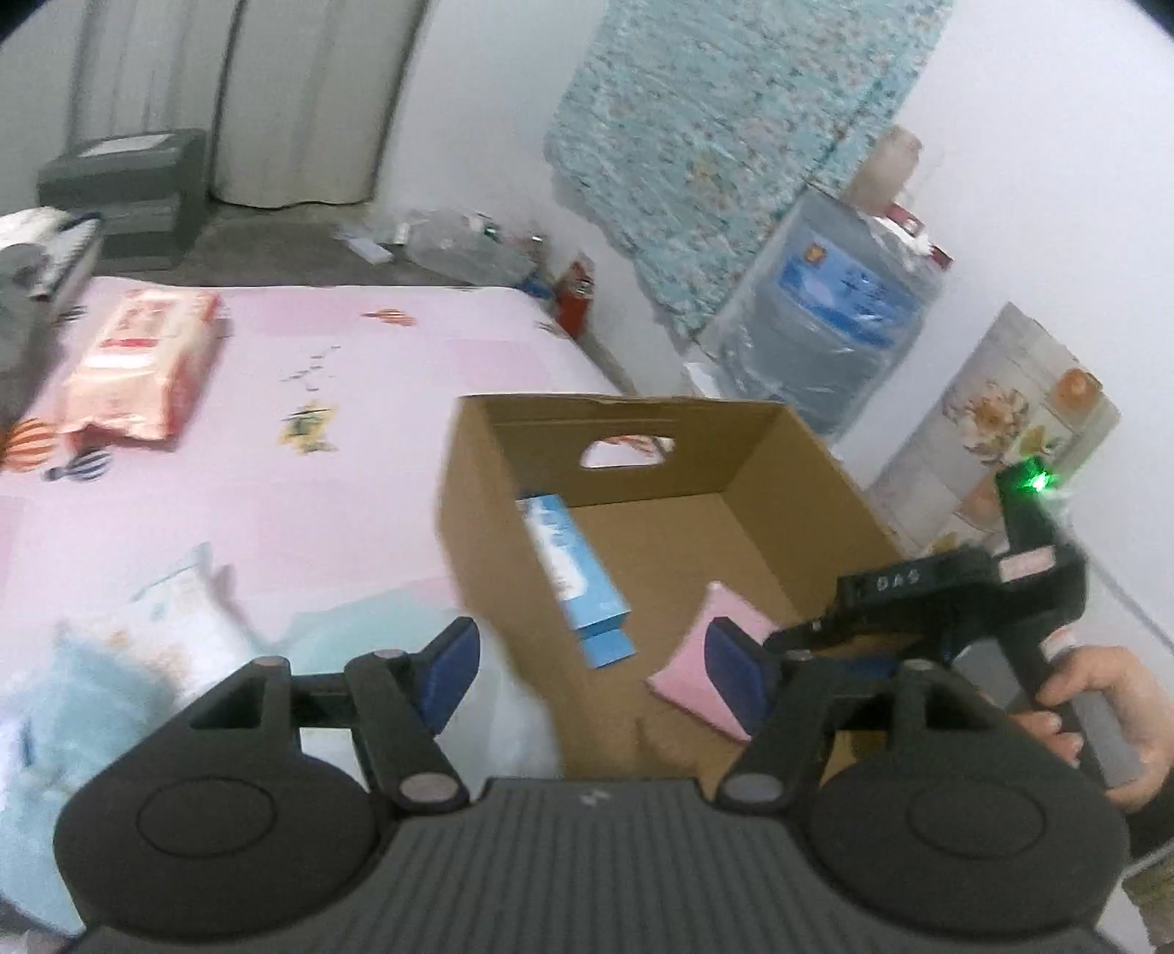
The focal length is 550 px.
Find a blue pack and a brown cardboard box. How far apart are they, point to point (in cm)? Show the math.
Blue pack: at (573, 573), depth ~ 36.3 cm
Brown cardboard box: at (499, 529), depth ~ 27.3 cm
Difference in the image plane ~ 4.8 cm
Depth difference = 36.3 - 27.3 = 9.0 cm
Distance = sqrt(difference in the image plane**2 + depth difference**2) = sqrt(4.8**2 + 9.0**2) = 10.2 cm
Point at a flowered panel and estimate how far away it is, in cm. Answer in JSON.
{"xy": [1012, 425], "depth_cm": 54.1}
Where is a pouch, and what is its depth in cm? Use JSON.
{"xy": [687, 668], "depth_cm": 36.2}
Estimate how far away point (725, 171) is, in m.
1.10
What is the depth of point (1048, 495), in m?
0.21
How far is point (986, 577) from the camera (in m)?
0.20
